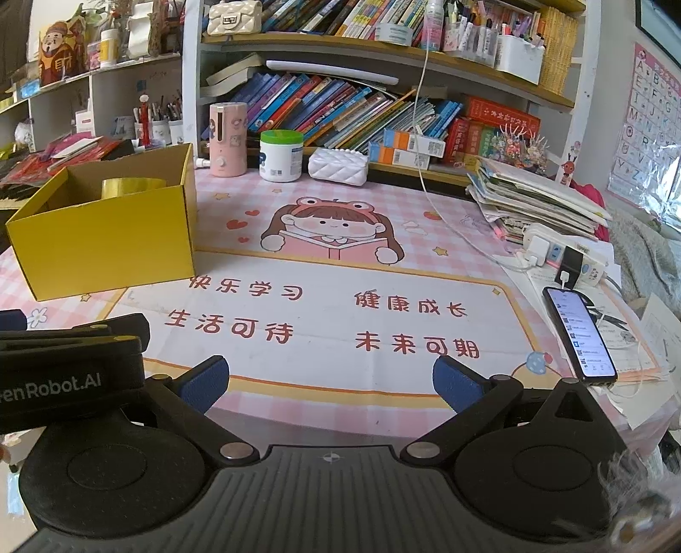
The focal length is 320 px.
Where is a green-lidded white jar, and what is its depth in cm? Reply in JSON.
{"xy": [280, 154], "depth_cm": 60.6}
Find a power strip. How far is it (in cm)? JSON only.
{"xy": [558, 253], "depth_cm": 46.3}
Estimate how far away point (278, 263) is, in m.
0.410
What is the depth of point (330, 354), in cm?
29.7
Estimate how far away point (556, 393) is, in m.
0.070
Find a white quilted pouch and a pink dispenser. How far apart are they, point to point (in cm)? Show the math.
White quilted pouch: at (339, 167), depth ≈ 63.4 cm
Pink dispenser: at (227, 139), depth ≈ 60.3 cm
Gap across the image ≈ 24.5 cm
Depth gap = 63.4 − 60.3 = 3.1 cm
Distance = √(gap across the image² + depth gap²) = √(24.5² + 3.1²) = 24.7 cm
